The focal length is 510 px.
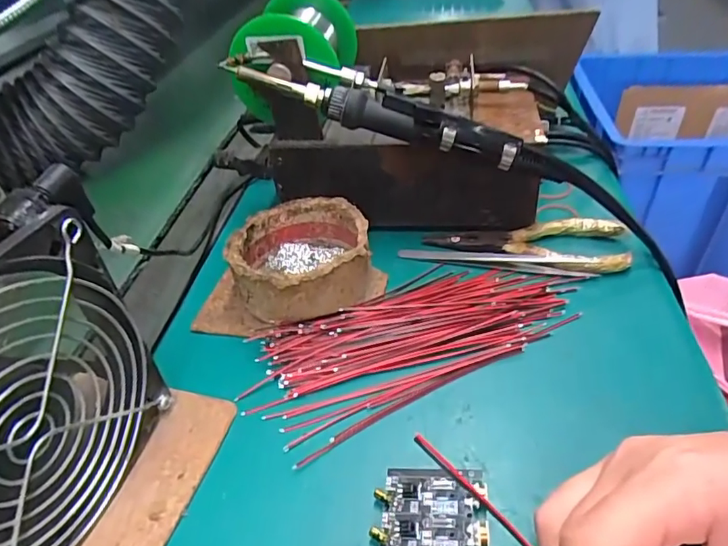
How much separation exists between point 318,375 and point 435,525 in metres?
0.097

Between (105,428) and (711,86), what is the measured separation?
49.99 inches

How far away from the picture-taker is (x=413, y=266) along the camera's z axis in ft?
1.111

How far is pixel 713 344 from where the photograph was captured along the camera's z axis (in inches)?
25.07

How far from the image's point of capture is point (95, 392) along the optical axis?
21.1 centimetres

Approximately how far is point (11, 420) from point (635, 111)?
3.939 ft

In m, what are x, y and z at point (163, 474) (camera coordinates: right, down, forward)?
(-0.091, 0.092, 0.236)

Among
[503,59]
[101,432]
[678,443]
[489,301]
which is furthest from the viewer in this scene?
[503,59]

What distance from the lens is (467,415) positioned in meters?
0.245

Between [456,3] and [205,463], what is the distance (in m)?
0.815

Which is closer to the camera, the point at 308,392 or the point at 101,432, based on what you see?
the point at 101,432

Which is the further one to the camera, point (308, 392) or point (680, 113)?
point (680, 113)

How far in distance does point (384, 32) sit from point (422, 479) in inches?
12.18

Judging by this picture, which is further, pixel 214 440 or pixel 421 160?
pixel 421 160

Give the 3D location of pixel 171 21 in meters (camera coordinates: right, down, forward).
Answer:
(-0.157, -0.206, 0.423)

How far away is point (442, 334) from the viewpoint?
27.9 centimetres

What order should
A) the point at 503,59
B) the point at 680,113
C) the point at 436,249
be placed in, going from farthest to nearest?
the point at 680,113 → the point at 503,59 → the point at 436,249

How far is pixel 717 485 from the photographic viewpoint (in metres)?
0.146

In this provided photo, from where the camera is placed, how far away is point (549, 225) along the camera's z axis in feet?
1.114

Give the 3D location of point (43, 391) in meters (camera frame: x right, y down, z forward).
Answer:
(-0.114, 0.042, 0.186)

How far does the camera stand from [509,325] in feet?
0.921

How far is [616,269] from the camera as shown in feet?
0.996

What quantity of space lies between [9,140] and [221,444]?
1.044ft
